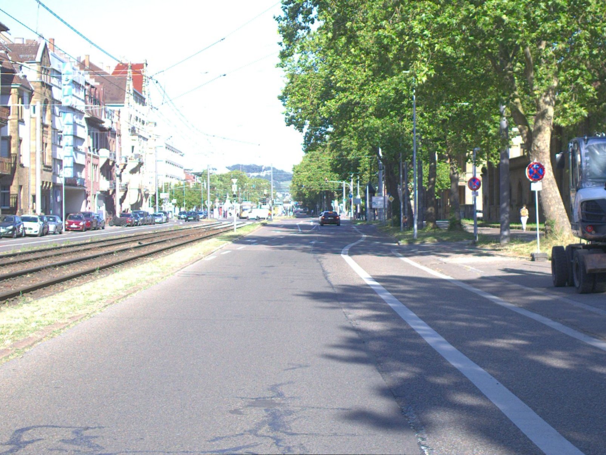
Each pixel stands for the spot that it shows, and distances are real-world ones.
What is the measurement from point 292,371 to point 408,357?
5.87 ft

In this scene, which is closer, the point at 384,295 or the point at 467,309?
the point at 467,309

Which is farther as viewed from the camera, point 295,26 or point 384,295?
point 295,26

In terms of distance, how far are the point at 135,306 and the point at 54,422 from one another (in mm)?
10593

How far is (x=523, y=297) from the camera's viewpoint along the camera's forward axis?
2397 centimetres

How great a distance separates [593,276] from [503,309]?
10.4ft

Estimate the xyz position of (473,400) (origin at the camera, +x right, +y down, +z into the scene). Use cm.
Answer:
(139, 140, 1058)

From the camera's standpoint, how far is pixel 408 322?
18.1 meters

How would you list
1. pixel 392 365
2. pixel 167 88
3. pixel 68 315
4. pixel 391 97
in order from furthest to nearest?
pixel 391 97, pixel 167 88, pixel 68 315, pixel 392 365

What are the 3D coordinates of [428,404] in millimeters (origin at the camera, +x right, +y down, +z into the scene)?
(995, 1397, 10321)

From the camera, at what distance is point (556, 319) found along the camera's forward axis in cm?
1938

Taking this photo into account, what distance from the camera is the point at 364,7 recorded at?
155 ft

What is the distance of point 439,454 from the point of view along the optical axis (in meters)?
8.24

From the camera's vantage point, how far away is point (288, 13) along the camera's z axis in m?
43.3

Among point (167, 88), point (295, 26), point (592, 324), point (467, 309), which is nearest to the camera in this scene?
point (592, 324)

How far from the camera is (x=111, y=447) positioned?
8.28 m

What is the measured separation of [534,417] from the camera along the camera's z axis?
9761 millimetres

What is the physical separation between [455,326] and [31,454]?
1034 cm

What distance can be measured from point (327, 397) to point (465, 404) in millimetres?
1129

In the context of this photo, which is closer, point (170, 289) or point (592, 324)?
point (592, 324)

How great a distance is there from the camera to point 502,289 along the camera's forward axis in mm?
26518

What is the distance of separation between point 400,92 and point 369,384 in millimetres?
58598

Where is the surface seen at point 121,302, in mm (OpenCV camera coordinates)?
(-2808, 1142, 20006)
